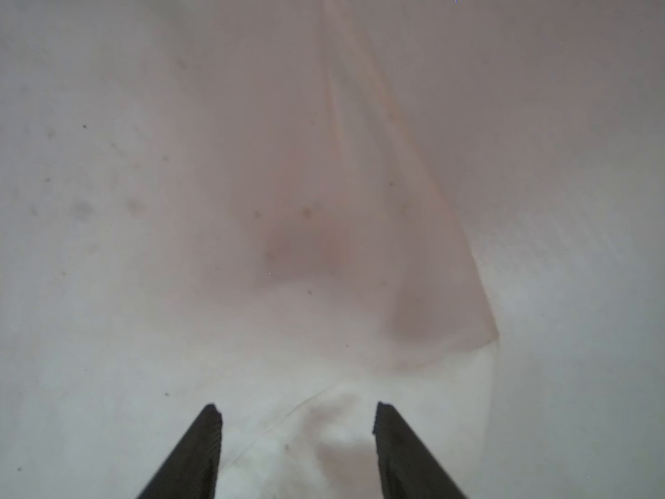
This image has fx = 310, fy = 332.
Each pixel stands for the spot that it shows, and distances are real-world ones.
| line length the spot at 69,107 to the spot at 405,256 | 0.14 meters |
| distance from the spot at 575,26 to the spot at 497,161 | 0.04 meters |
| the spot at 69,107 depth from viewpoint | 0.11 meters |
| farther of the spot at 238,348 and the spot at 401,37 | the spot at 238,348 |
| the spot at 602,277 camera distance | 0.12 meters |
| camera depth of the spot at 405,256 | 0.12 meters |
